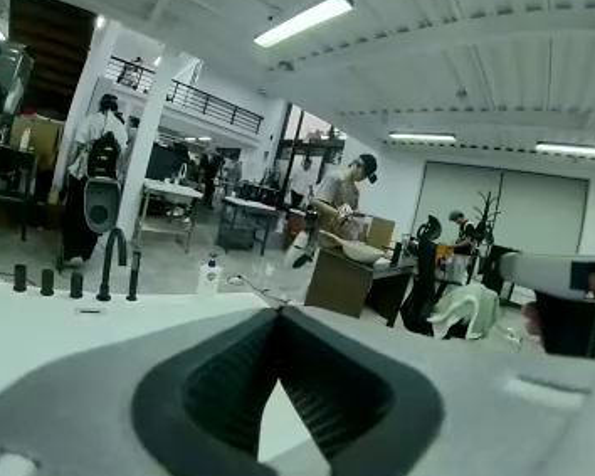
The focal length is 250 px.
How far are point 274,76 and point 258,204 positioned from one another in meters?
1.970

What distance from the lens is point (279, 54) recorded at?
2726 mm

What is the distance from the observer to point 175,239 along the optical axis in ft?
11.077

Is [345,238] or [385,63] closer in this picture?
[345,238]

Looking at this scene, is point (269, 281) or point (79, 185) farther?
point (269, 281)

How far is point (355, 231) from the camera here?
1.886m

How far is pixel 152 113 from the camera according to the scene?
2403 mm

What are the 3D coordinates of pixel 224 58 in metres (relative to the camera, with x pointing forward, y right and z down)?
(2.750, -0.969, -2.377)

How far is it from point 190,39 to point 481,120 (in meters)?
4.045

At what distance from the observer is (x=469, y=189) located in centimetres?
425.0

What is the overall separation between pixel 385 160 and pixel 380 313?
367.1cm

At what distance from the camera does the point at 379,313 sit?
2.259m

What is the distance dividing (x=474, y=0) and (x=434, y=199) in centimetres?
389.2

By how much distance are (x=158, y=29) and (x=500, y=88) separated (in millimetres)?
4068

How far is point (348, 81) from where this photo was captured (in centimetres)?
307.7

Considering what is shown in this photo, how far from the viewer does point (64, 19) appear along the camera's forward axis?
65.08 inches

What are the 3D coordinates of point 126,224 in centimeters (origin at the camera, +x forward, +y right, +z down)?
(262.1, -198.7, -9.0)

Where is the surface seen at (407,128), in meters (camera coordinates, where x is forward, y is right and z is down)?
(3.867, 1.904, -1.783)

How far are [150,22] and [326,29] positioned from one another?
2016 mm

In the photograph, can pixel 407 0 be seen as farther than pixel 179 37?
No

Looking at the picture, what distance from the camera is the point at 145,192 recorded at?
103.18 inches
